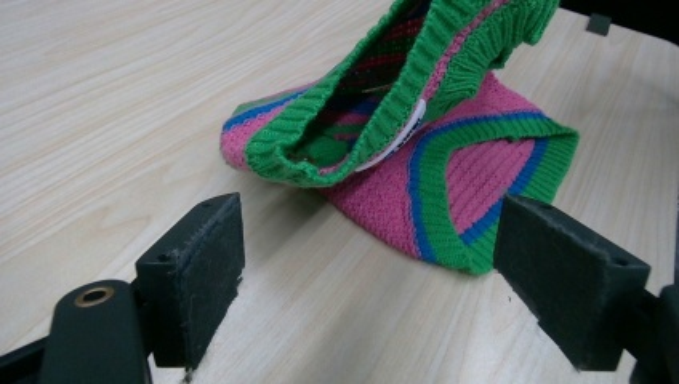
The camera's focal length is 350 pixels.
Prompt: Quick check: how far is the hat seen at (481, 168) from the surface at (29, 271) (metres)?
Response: Around 0.236 m.

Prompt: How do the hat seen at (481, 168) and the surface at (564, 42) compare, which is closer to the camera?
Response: That would be the hat seen at (481, 168).

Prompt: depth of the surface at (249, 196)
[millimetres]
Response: About 192 mm.

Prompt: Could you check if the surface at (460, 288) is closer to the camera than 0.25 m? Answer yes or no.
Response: yes

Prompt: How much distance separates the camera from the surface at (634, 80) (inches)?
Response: Roughly 11.8 in.

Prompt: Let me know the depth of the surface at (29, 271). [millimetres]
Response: Depth: 157 mm.

